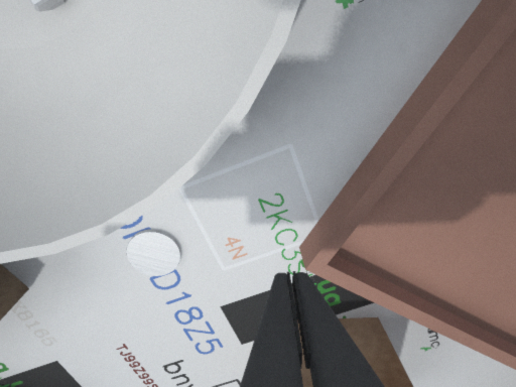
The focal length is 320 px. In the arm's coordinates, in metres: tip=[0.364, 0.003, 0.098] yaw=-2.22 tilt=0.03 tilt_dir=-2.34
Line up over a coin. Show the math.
Coin: at (153, 252)
Going straight down, the gripper lands at: (280, 229)
Gap right in the picture: about -0.051 m
Gap up in the picture: about -0.007 m
Picture right, in the arm's axes = (cos(yaw), sin(yaw)) = (cos(-2.22), sin(-2.22)) = (-0.605, -0.797)
Picture up, in the arm's axes = (-sin(yaw), cos(yaw)) = (0.797, -0.605)
Move = gap right * picture right + gap up * picture up = -0.051 * (-0.605, -0.797) + (-0.007) * (0.797, -0.605) = (0.025, 0.045) m
Goal = tip + move = (0.364, 0.003) + (0.025, 0.045) = (0.389, 0.048) m
Length of the move = sqrt(0.025^2 + 0.045^2) = 0.051 m
Lined up to begin with (within 0.02 m)? 0.051 >= 0.02, so no
